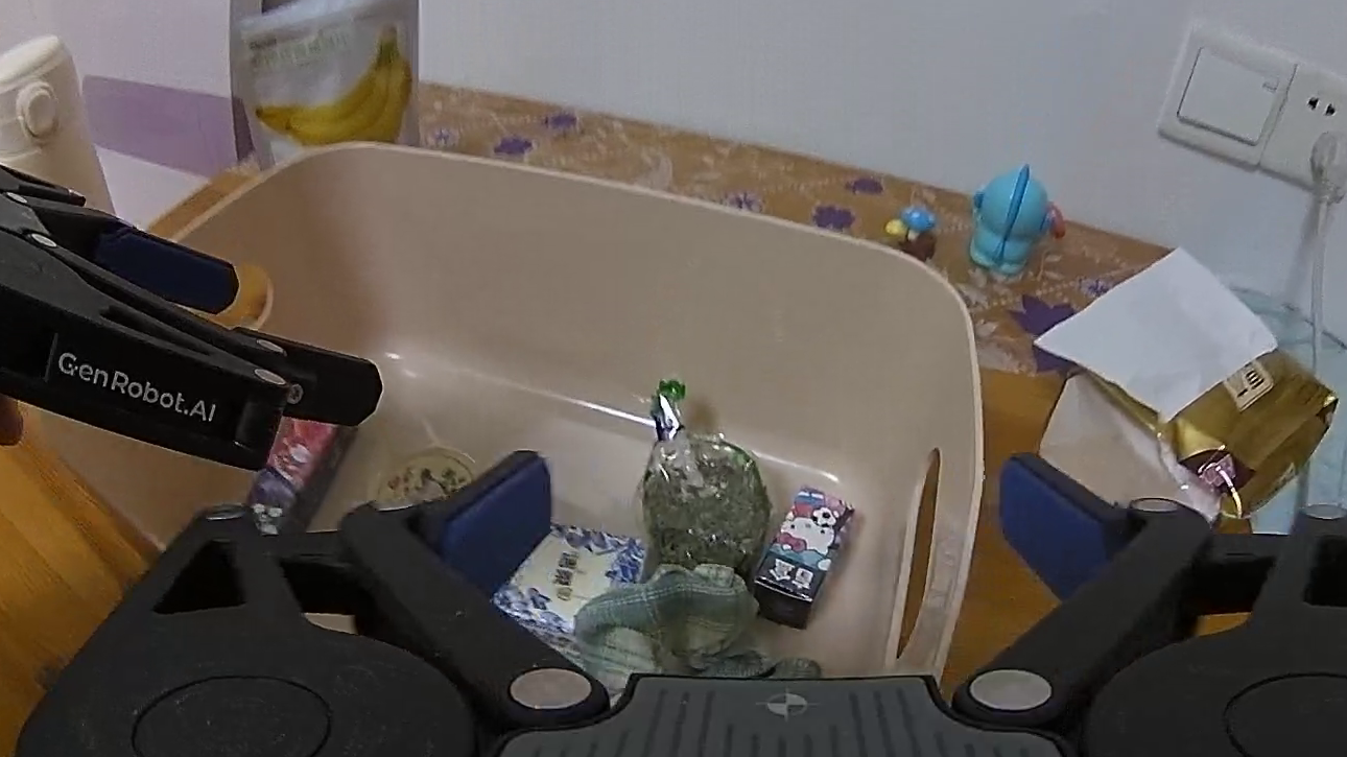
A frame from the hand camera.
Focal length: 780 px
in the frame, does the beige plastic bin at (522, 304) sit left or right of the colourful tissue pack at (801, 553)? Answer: left
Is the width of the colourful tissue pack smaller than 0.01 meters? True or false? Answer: false
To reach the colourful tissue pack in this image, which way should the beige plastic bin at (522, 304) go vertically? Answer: down
